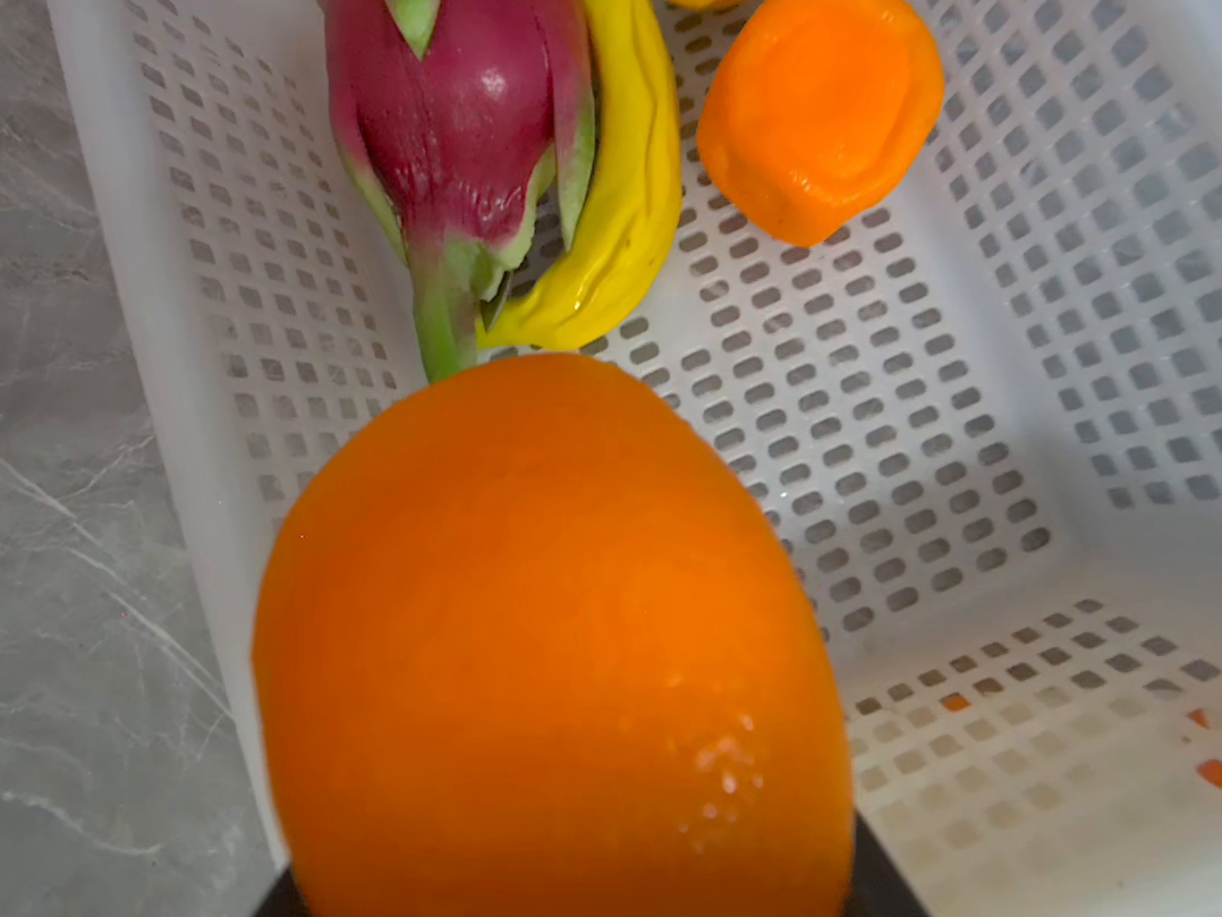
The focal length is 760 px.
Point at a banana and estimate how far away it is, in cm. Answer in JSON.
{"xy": [591, 288], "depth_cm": 24.8}
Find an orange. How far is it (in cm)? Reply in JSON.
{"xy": [553, 718], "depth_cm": 6.0}
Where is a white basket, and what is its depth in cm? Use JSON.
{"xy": [1105, 421], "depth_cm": 23.1}
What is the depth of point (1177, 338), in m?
0.202
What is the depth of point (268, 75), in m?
0.268
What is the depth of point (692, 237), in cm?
27.8
